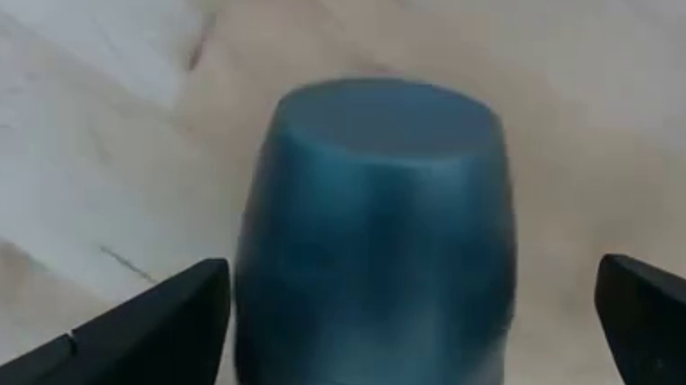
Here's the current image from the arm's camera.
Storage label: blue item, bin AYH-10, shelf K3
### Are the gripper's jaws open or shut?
Open

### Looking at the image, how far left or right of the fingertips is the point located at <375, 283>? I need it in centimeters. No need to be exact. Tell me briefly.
It's 1 cm left.

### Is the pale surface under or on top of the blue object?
Under

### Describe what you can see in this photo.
A dark blue, rounded object with a flat top is in the middle of the view, with a black gripper finger on either side of it. Behind it is a blurry pale surface in beige and whitish tones with a few dark marks.

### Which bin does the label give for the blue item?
Bin AYH-10

